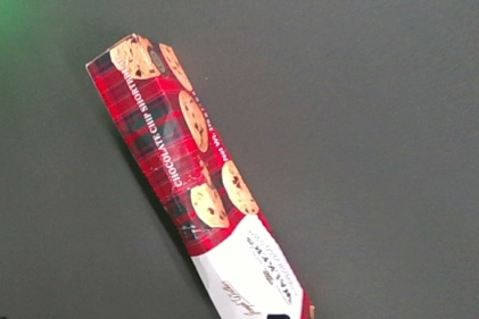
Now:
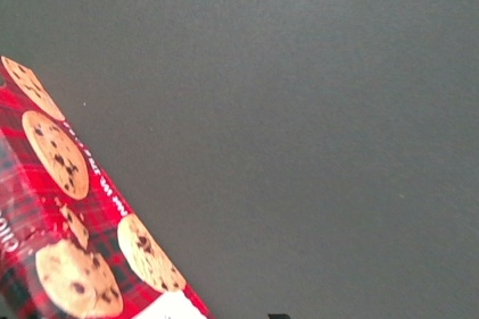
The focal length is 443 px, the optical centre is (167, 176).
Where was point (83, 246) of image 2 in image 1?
[210, 185]
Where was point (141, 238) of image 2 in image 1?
[235, 178]
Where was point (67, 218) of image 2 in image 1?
[202, 167]
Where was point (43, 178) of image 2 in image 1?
[192, 143]
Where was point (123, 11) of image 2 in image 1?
[244, 13]
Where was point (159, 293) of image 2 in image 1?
[244, 215]
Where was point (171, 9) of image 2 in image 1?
[280, 17]
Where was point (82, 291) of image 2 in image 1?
[212, 213]
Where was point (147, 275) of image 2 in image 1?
[237, 202]
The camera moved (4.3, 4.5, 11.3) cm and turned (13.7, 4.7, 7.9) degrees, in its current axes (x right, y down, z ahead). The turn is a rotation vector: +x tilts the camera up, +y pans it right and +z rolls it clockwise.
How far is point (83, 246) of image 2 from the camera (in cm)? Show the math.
Match in image 1: (210, 185)
Lens distortion: small
Corrected for the turn = (210, 185) rotated by (-13.7, -4.7, -7.9) degrees = (183, 289)
Disparity in x = 183 − 83 = 100 px
Pixels from centre = 183 − 167 = 16 px
Depth = (focal length × move right − pixels from centre × move ahead) / disparity = (443 × 4.3 − 16 × 11.3) / 100 = (1904.9 − 180.8) / 100 = 1724.1 / 100 = 17.2 cm
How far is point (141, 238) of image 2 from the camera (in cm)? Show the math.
Match in image 1: (235, 178)
Lens distortion: small
Corrected for the turn = (235, 178) rotated by (-13.7, -4.7, -7.9) degrees = (207, 278)
Disparity in x = 207 − 141 = 66 px
Pixels from centre = 207 − 167 = 40 px
Depth = (focal length × move right − pixels from centre × move ahead) / disparity = (443 × 4.3 − 40 × 11.3) / 66 = (1904.9 − 452) / 66 = 1452.9 / 66 = 22.0 cm
